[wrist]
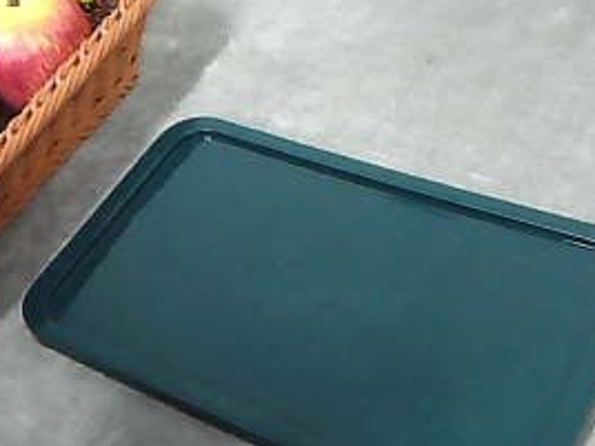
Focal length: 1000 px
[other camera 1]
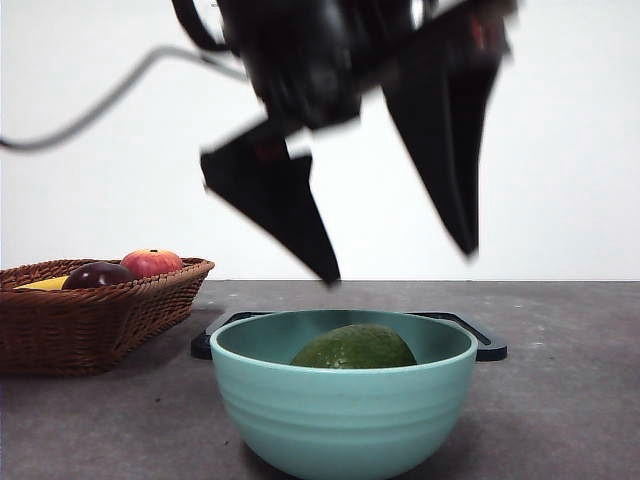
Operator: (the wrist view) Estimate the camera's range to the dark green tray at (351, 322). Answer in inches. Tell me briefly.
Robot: Close to 18.0 in.
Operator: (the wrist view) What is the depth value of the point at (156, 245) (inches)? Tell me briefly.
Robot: 20.1 in from the camera.
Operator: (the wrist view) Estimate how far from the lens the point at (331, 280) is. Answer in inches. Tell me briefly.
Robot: Roughly 18.7 in.
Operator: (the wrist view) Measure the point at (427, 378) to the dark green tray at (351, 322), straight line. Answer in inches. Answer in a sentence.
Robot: I get 1.8 in.
